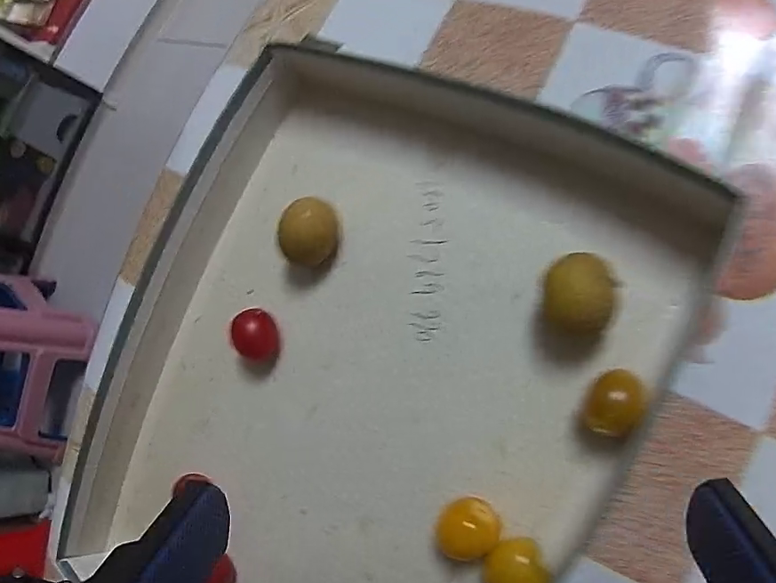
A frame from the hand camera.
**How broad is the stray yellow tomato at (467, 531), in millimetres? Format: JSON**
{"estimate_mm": 21}

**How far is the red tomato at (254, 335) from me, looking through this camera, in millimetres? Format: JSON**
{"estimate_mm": 210}

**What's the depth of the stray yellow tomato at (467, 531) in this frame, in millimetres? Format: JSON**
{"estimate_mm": 173}

